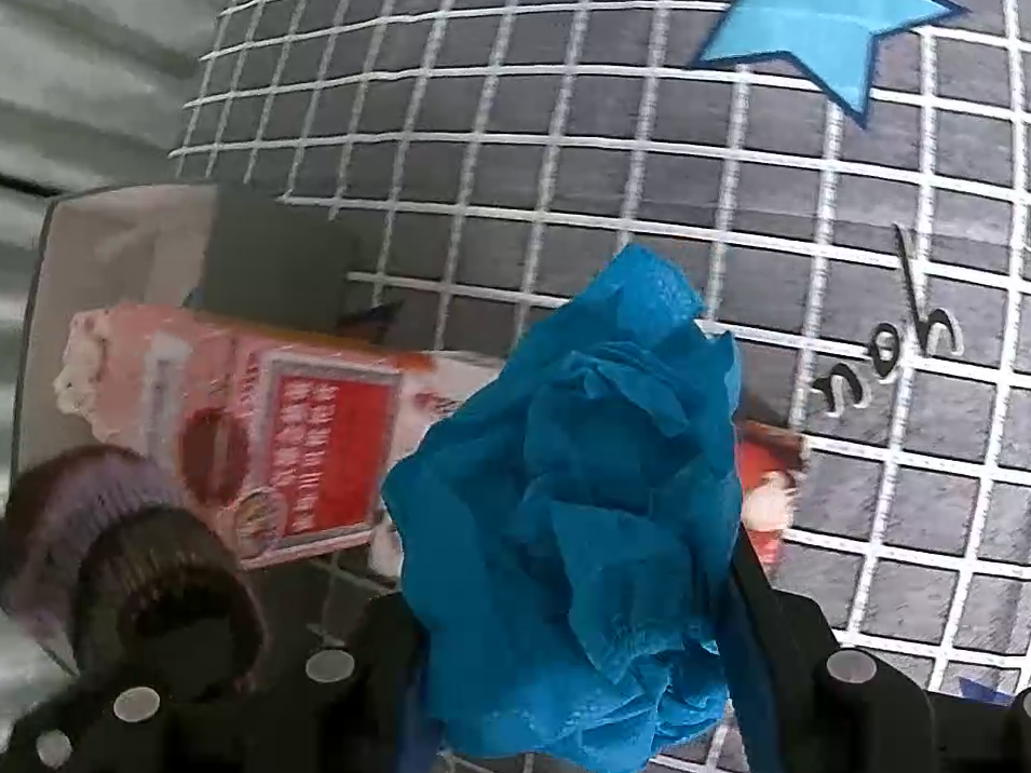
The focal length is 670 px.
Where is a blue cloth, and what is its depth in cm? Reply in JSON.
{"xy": [565, 519], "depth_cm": 9.3}
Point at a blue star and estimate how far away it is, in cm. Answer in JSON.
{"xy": [816, 3], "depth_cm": 27.4}
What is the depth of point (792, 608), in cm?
9.3
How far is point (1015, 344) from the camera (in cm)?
23.8
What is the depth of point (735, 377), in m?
0.109
